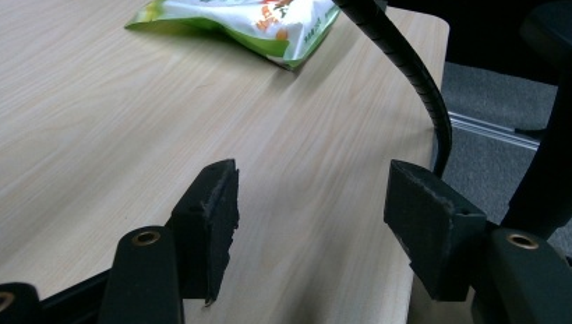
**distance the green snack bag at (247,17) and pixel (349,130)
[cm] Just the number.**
12.8

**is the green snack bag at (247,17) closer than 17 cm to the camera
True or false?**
false

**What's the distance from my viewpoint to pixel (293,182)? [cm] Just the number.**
18.7

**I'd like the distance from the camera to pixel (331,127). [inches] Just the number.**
8.7

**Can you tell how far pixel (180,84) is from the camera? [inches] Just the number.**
9.8

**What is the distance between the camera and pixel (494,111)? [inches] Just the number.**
46.5

